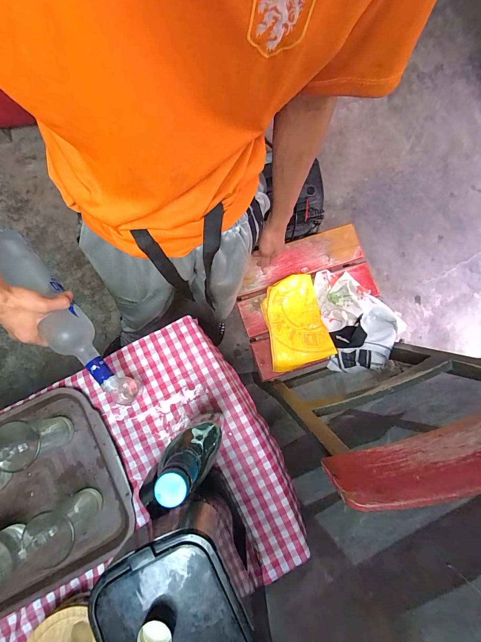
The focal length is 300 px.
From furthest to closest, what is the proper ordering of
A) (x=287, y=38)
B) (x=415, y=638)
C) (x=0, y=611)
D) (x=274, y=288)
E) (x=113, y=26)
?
(x=274, y=288) > (x=0, y=611) > (x=415, y=638) > (x=287, y=38) > (x=113, y=26)

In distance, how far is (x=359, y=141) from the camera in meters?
1.44

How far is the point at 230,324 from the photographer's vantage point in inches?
49.71

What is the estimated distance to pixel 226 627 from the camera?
10.69 inches

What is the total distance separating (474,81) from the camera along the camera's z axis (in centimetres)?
146.3

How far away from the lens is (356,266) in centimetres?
88.0

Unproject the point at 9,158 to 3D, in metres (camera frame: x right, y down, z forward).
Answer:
(-1.052, -0.736, 1.332)

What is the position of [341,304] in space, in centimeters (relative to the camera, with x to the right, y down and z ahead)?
(28.0, -4.4, 83.8)

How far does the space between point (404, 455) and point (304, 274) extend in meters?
0.56

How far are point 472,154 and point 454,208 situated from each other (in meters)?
0.28

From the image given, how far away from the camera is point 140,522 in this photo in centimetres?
50.0

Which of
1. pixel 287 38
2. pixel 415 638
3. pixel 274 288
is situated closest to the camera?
pixel 287 38

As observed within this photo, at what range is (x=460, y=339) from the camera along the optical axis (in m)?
1.25

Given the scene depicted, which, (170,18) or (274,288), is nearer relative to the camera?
(170,18)

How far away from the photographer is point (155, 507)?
1.313ft

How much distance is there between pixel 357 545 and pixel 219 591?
337 mm

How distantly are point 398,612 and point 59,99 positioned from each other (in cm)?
66.9

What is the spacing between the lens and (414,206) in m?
1.37

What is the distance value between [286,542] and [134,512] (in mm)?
268

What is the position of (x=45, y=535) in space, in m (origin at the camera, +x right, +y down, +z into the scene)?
(-0.299, 0.328, 0.438)

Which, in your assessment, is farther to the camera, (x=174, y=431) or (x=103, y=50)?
(x=174, y=431)

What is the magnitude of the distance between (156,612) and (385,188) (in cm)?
161.4
